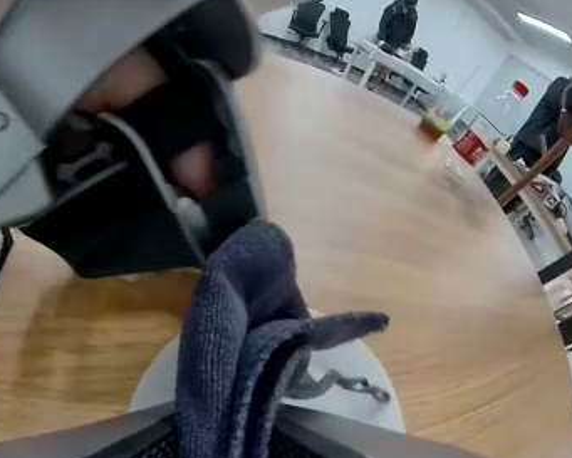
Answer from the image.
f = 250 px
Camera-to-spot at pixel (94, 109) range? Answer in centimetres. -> ~6.3 cm
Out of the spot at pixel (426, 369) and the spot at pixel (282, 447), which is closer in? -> The spot at pixel (282, 447)
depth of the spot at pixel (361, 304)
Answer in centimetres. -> ~18.0 cm
